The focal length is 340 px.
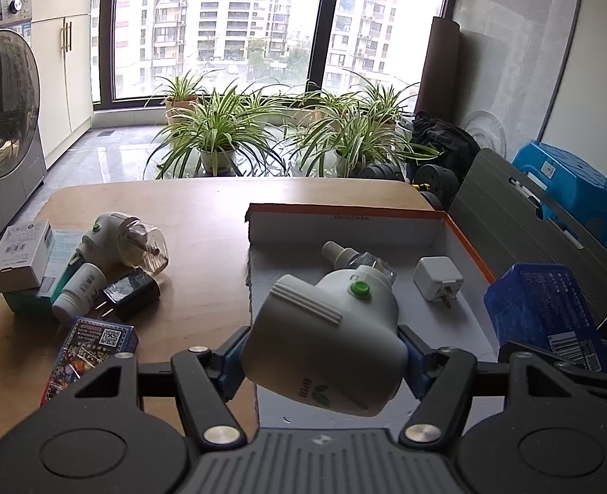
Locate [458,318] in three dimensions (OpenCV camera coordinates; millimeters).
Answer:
(153, 70, 309)

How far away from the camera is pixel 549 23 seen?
2.866ft

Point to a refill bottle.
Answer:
(353,259)

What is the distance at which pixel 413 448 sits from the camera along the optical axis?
0.06 m

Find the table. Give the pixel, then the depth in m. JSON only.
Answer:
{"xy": [203, 236], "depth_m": 0.372}

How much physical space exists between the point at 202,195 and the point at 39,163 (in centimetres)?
114.1

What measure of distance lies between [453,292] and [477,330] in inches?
1.81

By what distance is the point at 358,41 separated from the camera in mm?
1638

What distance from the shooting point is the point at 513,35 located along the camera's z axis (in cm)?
110.2

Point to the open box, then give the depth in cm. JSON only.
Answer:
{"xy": [349, 227], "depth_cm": 36.7}

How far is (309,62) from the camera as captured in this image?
1.69 meters

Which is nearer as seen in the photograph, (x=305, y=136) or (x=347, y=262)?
(x=347, y=262)

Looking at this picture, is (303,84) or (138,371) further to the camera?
(303,84)

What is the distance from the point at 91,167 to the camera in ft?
4.14

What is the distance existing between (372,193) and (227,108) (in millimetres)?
932

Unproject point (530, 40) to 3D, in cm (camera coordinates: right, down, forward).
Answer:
(94.1, -89.1, 101.1)

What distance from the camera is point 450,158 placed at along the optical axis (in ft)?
4.07

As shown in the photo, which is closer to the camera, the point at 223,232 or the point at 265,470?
the point at 265,470

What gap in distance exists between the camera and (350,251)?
32.3 centimetres

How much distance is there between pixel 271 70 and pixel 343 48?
0.41m
